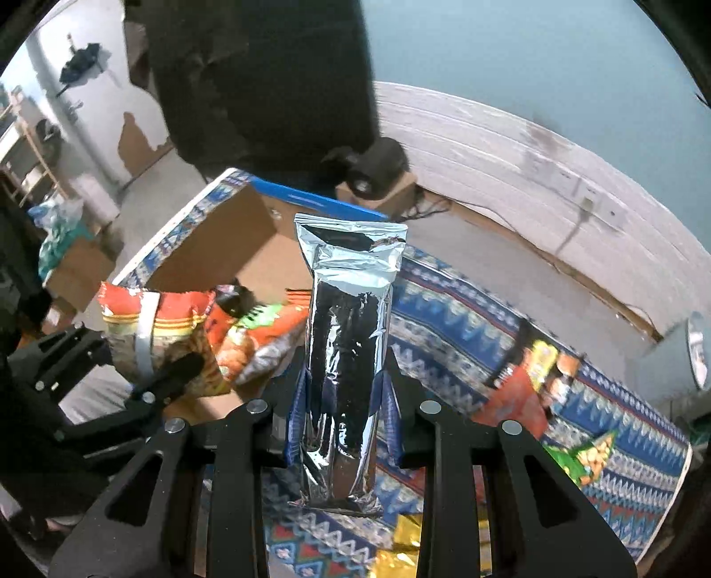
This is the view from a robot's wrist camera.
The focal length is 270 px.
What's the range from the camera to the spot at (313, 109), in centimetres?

62 cm

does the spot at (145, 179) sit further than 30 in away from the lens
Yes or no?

yes

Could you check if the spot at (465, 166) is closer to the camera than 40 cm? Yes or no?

no

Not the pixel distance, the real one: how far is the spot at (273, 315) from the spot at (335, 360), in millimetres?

206 mm

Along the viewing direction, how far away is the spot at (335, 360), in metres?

0.10 m

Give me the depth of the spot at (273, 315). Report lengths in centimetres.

29 cm

